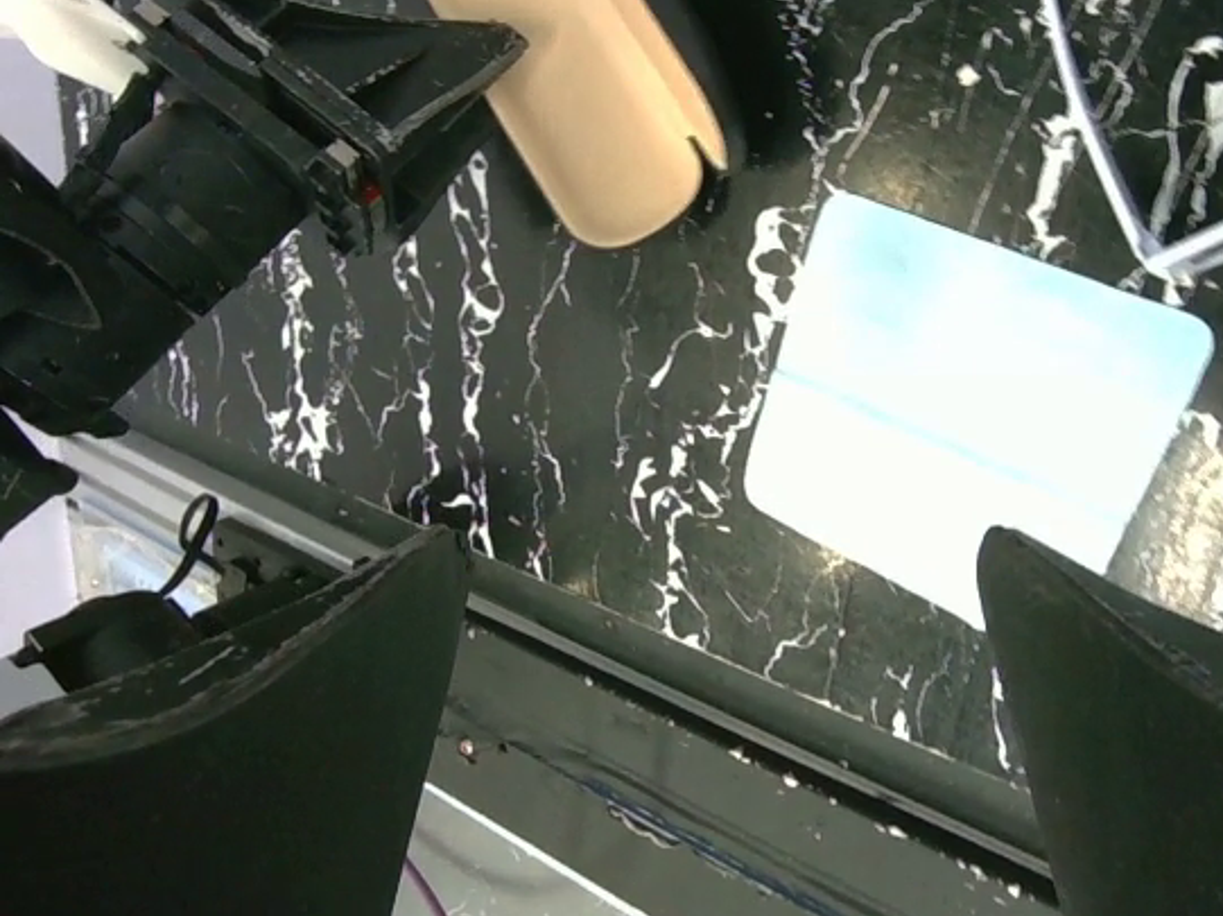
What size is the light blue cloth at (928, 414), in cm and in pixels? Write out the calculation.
Actual span: about 14.0 cm
Edge pixels: (779, 361), (1143, 492)
Span in the image = sqrt((1143 - 779)^2 + (492 - 361)^2) = 387 px
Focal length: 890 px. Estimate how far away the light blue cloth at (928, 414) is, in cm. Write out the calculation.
Distance from the camera = focal length * actual span / span in the image = 890 * 14.0 / 387 = 32.2 cm
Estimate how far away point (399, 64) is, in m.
0.31
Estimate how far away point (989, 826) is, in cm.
36.2
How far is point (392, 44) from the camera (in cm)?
31.4
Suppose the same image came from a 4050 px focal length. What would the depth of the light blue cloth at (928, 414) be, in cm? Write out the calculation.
Distance from the camera = focal length * actual span / span in the image = 4050 * 14.0 / 387 = 146.5 cm
